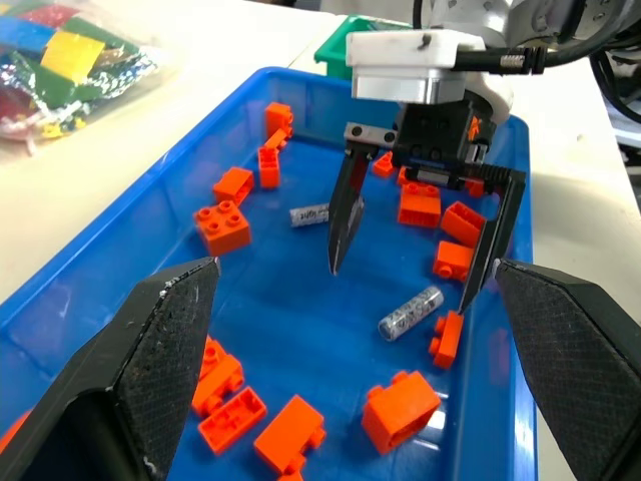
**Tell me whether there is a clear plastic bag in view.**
Yes, there is a clear plastic bag at the upper left.

**Can you tell how far the point at (467,315) is from the camera?**
Roughly 24.4cm.

**Tell me the distance from the viewpoint to the point at (46,76).**
Around 38.1cm.

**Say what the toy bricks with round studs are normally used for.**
Building things in play

**the orange blocks at (222,225) further than 60cm from cam**
No

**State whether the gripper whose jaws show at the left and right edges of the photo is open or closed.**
It is open.

